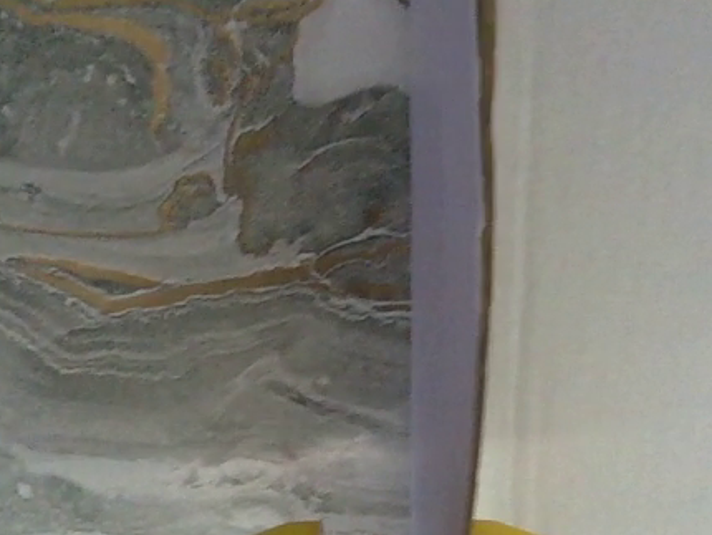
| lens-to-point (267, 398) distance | 10.7 centimetres. |
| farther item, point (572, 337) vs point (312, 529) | Point (572, 337). |
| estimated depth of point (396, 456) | 11.1 centimetres. |
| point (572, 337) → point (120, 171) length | 7.5 centimetres. |
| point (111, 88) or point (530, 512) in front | Point (111, 88). |
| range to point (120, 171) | 9.7 centimetres. |
